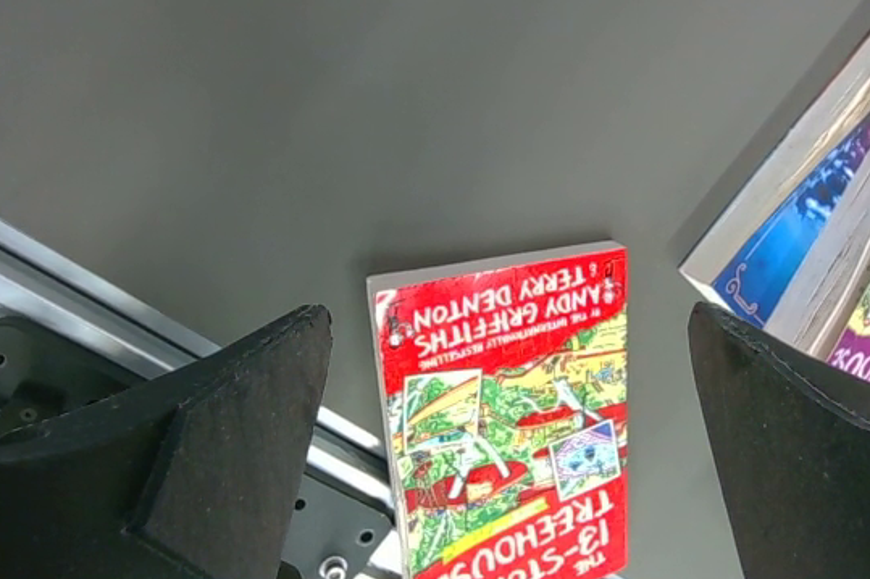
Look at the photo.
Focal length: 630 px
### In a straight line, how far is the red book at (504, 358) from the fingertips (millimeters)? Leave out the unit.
162

